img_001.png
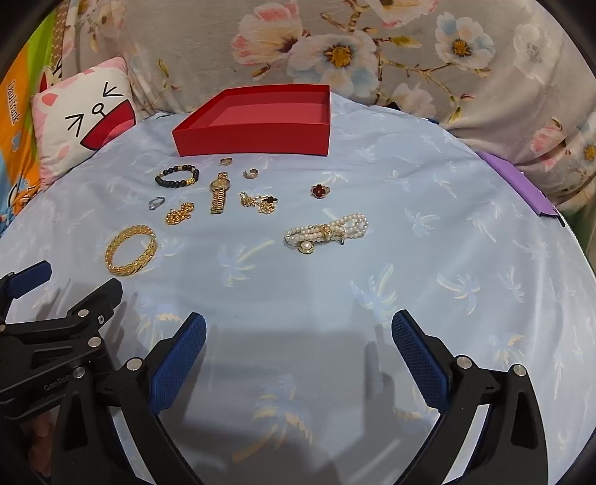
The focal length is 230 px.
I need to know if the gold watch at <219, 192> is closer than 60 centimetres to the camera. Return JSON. {"answer": true}
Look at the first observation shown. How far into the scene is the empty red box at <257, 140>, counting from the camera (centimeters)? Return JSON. {"answer_cm": 29.3}
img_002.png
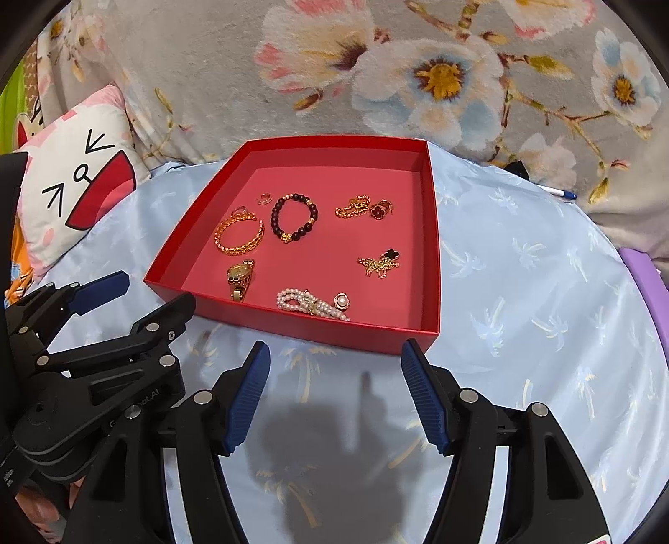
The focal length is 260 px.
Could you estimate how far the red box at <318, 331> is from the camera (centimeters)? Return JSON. {"answer_cm": 17.0}
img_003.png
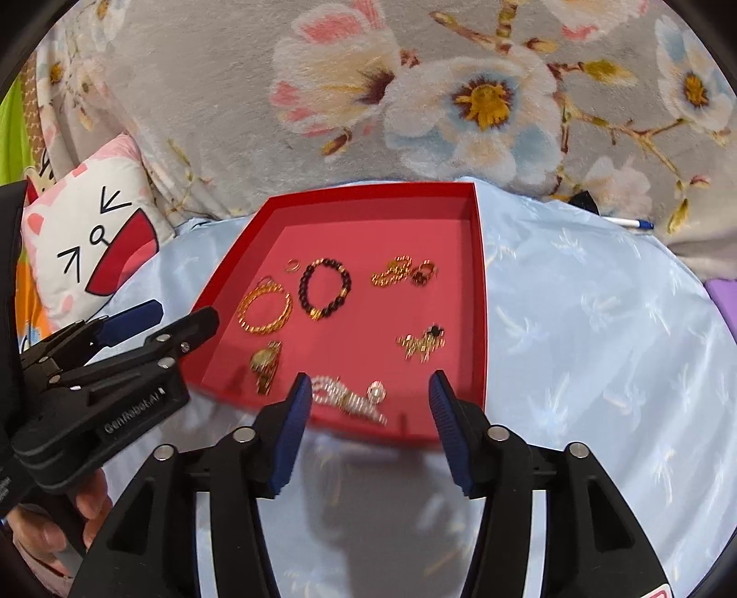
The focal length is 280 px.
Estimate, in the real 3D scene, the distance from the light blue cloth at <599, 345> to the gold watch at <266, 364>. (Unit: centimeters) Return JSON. {"answer_cm": 27.7}
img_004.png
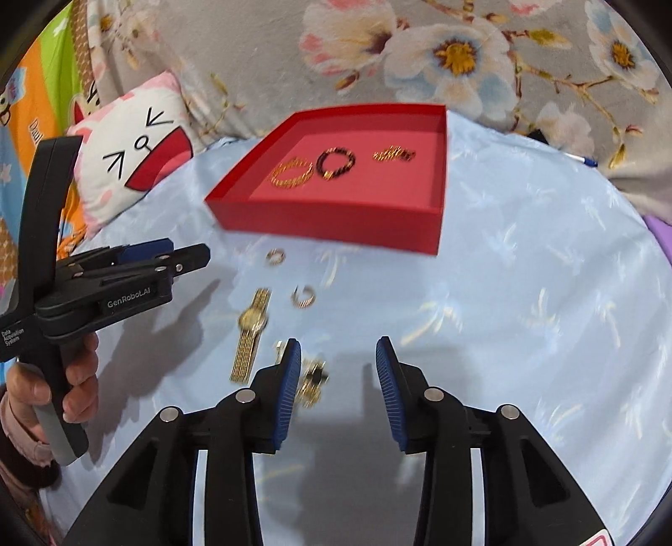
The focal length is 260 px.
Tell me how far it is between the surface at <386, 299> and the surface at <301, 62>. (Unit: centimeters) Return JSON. {"answer_cm": 45.1}
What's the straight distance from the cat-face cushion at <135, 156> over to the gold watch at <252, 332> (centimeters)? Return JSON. {"answer_cm": 55.0}
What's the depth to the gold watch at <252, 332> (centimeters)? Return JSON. {"answer_cm": 17.9}
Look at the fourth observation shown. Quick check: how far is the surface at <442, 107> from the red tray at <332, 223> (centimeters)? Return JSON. {"answer_cm": 25.1}
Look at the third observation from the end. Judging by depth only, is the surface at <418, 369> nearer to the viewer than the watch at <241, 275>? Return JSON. {"answer": true}
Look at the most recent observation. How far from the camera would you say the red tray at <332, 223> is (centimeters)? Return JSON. {"answer_cm": 21.3}
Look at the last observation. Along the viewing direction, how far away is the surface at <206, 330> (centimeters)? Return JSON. {"answer_cm": 19.0}
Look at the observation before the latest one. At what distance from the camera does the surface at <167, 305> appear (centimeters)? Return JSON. {"answer_cm": 31.5}
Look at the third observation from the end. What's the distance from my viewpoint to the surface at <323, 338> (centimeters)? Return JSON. {"answer_cm": 18.1}
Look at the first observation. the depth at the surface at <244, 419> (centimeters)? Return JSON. {"answer_cm": 9.5}
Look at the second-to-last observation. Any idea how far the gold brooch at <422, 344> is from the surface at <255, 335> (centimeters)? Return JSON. {"answer_cm": 15.3}
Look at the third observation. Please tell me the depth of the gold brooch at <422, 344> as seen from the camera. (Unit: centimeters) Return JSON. {"answer_cm": 21.6}
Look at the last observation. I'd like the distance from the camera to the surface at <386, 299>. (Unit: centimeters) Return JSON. {"answer_cm": 18.6}
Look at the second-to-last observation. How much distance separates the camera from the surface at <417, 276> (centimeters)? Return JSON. {"answer_cm": 25.5}
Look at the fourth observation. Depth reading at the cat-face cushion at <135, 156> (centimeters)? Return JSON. {"answer_cm": 39.6}
